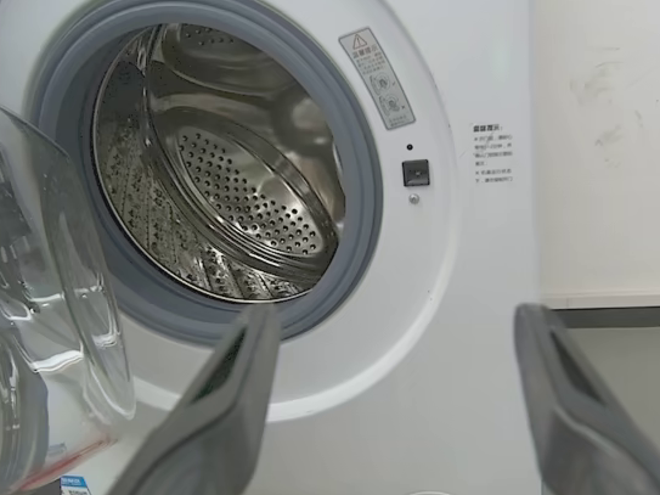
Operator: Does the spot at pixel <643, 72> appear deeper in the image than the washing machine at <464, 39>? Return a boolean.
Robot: true
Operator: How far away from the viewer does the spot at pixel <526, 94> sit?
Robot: 44.5 cm
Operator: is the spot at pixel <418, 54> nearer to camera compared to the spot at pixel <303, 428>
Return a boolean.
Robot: true
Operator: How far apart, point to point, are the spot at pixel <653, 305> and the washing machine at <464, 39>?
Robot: 83.8 cm
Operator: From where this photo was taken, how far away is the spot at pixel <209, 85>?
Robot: 91.0 cm
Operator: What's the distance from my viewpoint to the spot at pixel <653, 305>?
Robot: 106.3 cm
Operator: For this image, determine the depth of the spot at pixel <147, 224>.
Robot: 88.7 cm
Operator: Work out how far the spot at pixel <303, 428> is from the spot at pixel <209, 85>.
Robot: 53.4 cm
